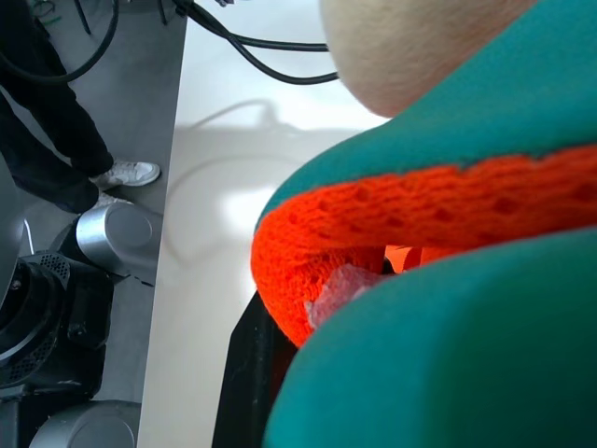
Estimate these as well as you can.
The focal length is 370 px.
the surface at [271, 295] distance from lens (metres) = 0.061
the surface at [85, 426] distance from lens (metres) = 0.253
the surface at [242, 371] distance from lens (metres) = 0.063
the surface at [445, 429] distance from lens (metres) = 0.037
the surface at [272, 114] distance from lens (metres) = 0.336
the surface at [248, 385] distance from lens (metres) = 0.060
